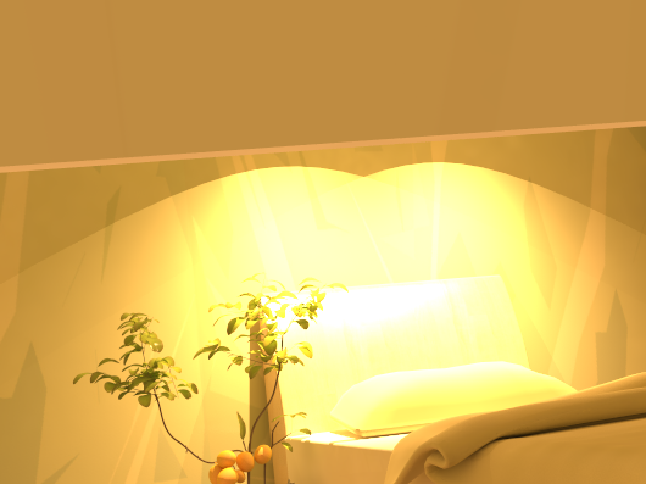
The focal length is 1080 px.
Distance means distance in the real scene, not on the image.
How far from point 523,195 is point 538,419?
6.84 ft

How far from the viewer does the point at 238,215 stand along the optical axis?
3.97m

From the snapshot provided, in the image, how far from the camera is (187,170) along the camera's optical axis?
3920 mm

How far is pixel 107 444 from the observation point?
3.69 m

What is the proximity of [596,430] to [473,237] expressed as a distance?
6.41 feet

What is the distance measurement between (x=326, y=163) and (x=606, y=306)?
4.52 feet

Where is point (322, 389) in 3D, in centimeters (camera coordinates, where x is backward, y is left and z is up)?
(-380, 0, -52)

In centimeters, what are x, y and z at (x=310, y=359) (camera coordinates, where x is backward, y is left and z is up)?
(-383, 4, -41)

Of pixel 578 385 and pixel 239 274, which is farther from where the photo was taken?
pixel 578 385

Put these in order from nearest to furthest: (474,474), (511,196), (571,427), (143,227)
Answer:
(474,474), (571,427), (143,227), (511,196)

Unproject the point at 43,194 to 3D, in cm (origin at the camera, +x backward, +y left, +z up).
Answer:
(-372, 95, 16)

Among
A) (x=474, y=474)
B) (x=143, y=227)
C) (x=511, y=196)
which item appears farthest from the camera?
(x=511, y=196)

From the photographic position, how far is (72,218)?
148 inches

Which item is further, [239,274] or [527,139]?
[527,139]

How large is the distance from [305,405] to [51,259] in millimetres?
998

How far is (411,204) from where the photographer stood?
13.9 feet

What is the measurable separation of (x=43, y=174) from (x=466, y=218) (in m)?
1.64

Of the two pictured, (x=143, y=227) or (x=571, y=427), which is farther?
(x=143, y=227)

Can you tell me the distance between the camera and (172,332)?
3824mm

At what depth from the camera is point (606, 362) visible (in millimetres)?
4489

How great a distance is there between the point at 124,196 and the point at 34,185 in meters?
0.31

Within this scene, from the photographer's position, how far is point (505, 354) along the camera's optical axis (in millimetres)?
4107

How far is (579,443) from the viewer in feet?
7.16
